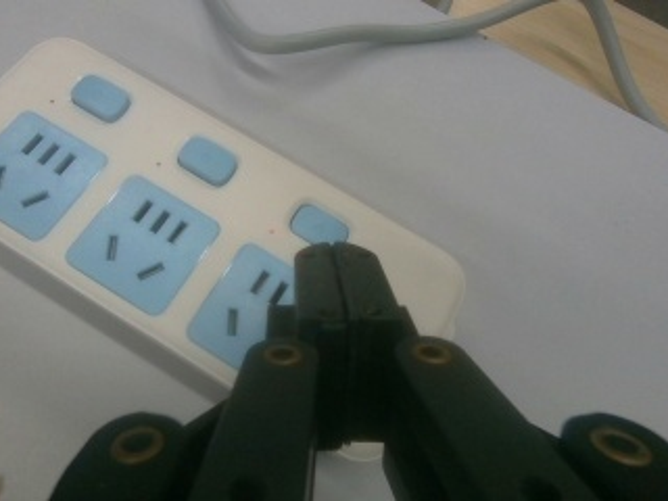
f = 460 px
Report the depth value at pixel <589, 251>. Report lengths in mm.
197 mm
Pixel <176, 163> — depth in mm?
140 mm
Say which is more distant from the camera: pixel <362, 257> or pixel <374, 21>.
pixel <374, 21>
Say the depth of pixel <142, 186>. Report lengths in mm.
135 mm
